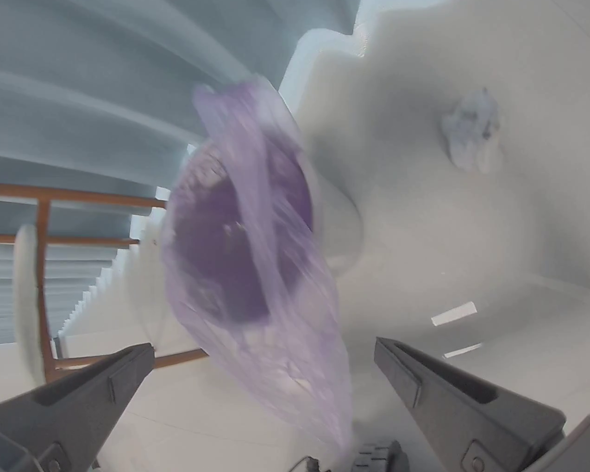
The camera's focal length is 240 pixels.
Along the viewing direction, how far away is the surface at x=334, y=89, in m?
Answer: Roughly 0.45 m from the viewpoint.
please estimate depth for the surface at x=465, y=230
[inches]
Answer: I'd estimate 13 in.
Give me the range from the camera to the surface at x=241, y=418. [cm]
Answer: 48 cm or so.
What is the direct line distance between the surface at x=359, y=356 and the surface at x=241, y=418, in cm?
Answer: Roughly 34 cm in a straight line.
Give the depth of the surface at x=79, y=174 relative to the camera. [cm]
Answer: Estimated at 40 cm.
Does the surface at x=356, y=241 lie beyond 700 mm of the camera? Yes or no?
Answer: No
